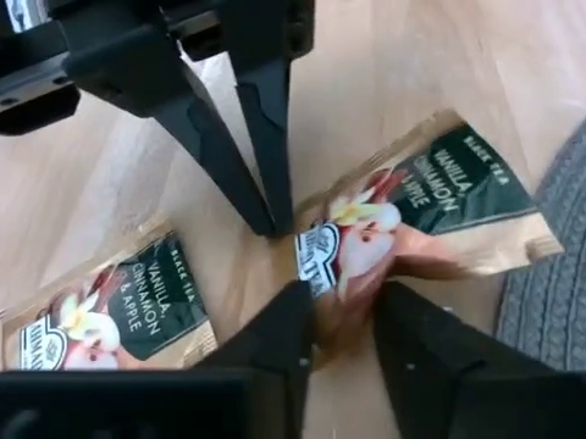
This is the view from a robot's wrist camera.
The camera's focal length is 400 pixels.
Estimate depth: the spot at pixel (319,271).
12.6 centimeters.
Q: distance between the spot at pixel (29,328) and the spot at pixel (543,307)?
17.4 centimeters.
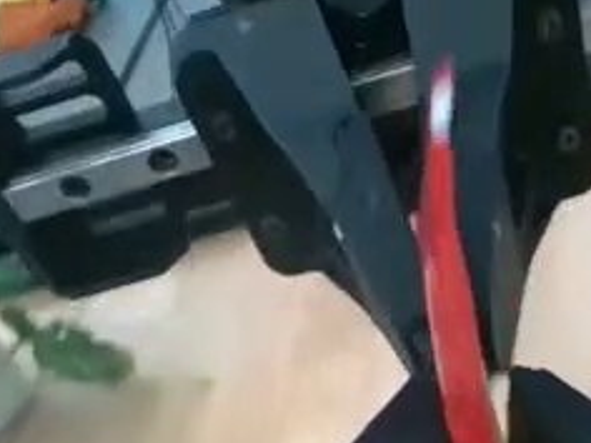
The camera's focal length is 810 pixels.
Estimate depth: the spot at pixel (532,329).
36.2 centimeters.
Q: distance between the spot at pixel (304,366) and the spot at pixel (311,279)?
6.4 centimeters.
